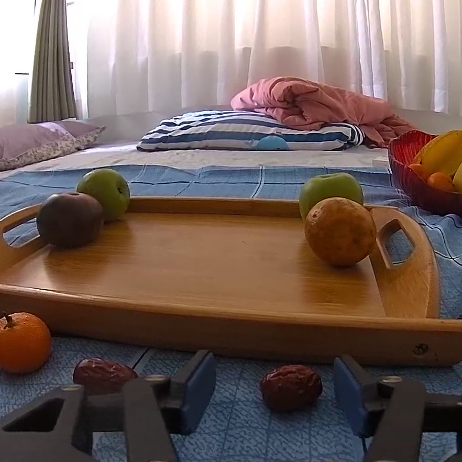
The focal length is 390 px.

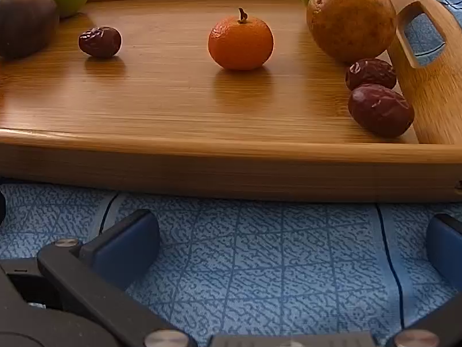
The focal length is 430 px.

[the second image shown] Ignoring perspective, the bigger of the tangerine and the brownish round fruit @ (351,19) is the brownish round fruit.
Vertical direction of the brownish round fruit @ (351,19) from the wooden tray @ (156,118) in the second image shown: up
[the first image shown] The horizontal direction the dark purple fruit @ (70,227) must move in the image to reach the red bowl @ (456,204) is right.
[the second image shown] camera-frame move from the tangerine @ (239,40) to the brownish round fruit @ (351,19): 2.3 inches right, 0.4 inches up and 0.1 inches back
